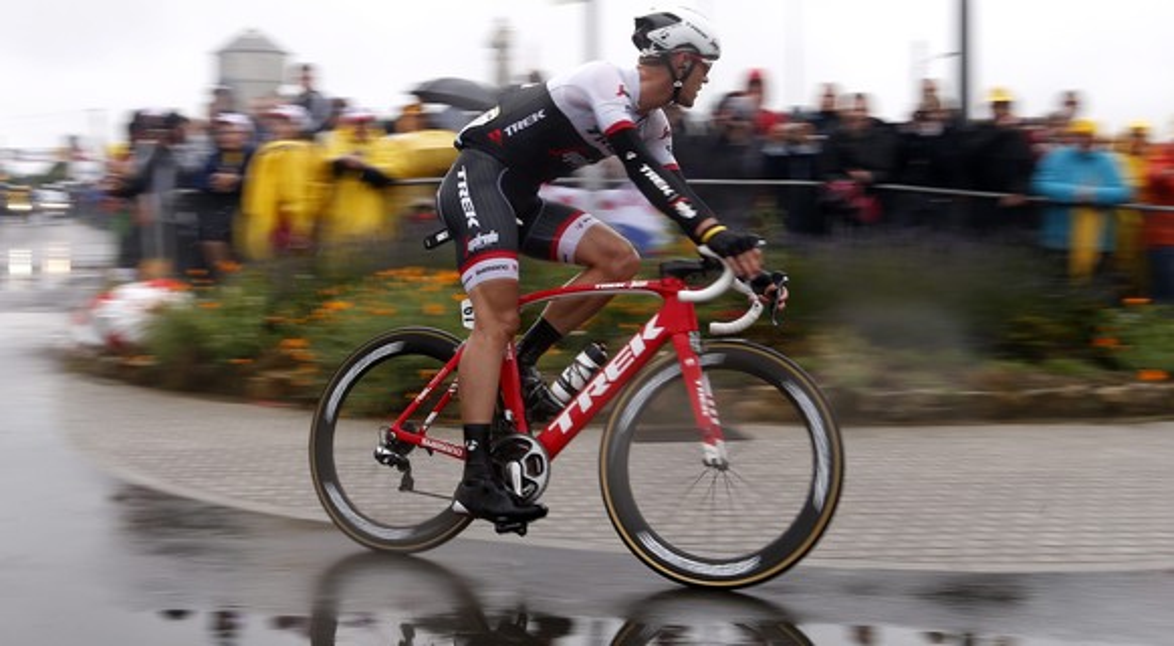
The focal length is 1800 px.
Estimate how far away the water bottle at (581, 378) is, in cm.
639.1
